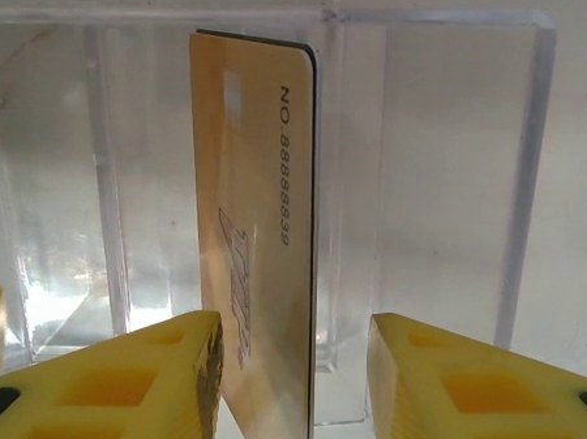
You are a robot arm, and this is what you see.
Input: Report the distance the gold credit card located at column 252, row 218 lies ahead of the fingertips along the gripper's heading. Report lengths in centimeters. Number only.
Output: 0.9
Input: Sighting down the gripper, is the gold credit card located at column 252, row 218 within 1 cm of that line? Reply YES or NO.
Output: NO
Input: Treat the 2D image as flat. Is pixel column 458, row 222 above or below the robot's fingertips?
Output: above
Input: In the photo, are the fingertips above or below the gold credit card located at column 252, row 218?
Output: below
